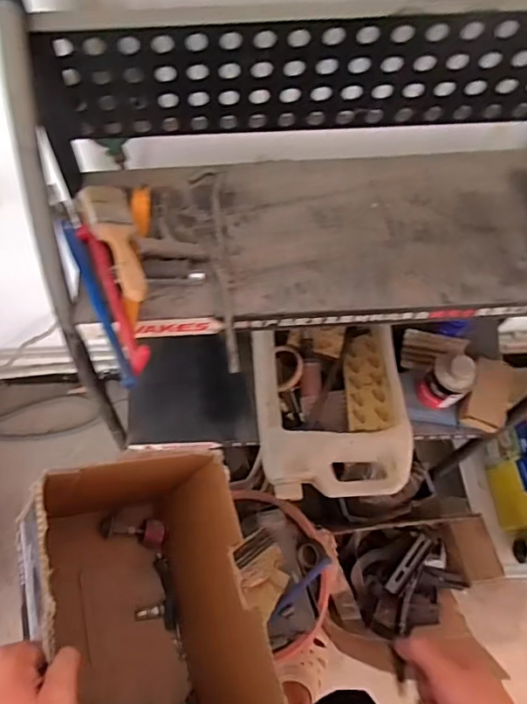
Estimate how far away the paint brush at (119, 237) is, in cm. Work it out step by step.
Edge pixels: (95, 186), (142, 301)
Real size parallel to the image plane ≈ 13.8 cm
Size in the image = √((142 − 95)² + (301 − 186)²) = 124 px
Focal length ≈ 530 px
Depth = focal length × real size ÷ size in the image = 530 × 13.8 ÷ 124 = 59.0 cm
